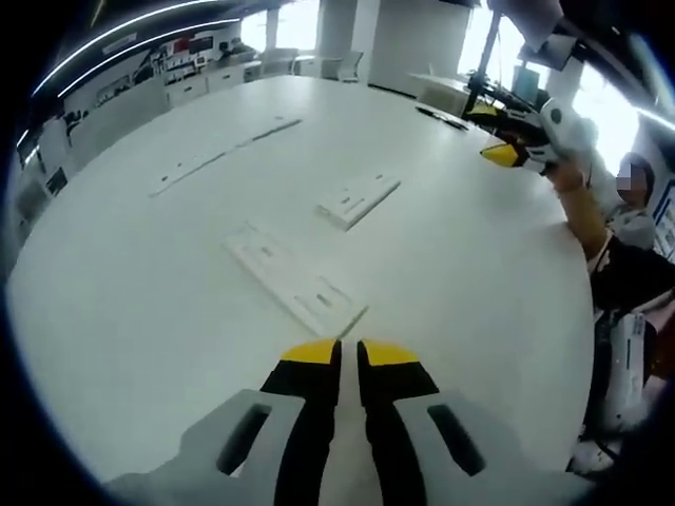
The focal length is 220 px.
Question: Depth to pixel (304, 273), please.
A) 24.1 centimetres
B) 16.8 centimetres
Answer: B

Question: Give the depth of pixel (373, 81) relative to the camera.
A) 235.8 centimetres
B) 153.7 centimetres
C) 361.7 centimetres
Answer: C

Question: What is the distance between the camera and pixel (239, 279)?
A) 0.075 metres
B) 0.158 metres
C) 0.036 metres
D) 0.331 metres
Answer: B

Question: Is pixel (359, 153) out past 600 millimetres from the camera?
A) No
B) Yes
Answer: A

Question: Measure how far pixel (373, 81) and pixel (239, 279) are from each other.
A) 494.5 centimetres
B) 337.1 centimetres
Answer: A

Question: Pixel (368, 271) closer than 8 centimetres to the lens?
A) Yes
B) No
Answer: B

